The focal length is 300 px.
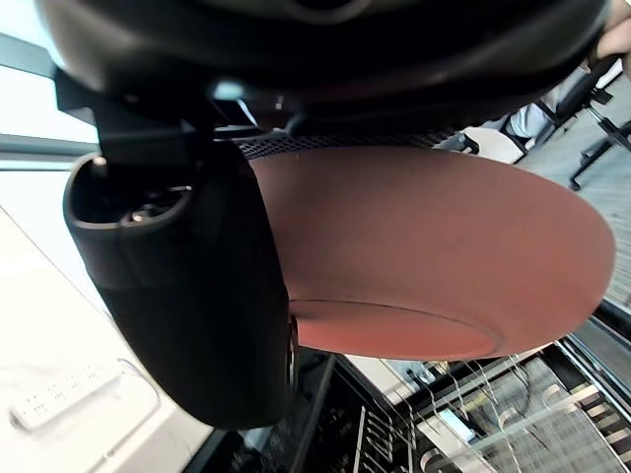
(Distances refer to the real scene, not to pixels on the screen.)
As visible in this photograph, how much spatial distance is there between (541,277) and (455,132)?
0.194 feet

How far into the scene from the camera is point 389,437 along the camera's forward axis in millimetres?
541

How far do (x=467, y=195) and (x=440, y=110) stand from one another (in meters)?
0.027

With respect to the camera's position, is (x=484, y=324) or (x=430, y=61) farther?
(x=484, y=324)

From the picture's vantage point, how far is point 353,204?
0.084m

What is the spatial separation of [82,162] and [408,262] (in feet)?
0.258

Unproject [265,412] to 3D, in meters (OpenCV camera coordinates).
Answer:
(-0.014, 0.046, 0.080)

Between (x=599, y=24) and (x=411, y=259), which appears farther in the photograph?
(x=411, y=259)

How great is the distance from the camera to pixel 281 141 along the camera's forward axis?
7.9 centimetres

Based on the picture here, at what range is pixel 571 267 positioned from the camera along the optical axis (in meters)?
0.098

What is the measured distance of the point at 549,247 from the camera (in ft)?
0.301

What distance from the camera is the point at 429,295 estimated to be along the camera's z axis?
0.093m

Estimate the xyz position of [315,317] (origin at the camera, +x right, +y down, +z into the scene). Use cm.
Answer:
(-0.1, 3.0, 11.7)

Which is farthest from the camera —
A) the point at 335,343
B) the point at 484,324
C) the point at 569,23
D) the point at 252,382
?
the point at 335,343

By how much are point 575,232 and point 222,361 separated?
0.108 metres

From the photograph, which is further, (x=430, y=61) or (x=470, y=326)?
(x=470, y=326)

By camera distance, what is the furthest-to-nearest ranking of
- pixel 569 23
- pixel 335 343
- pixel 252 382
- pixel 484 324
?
pixel 335 343
pixel 484 324
pixel 252 382
pixel 569 23

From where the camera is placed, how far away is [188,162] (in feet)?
0.185

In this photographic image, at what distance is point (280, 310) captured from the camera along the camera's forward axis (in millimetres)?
78

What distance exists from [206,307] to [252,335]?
0.015 metres

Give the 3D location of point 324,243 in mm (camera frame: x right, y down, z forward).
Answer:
(1, 1, 87)

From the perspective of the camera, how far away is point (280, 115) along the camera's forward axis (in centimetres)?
6.7

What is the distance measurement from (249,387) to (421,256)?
57mm
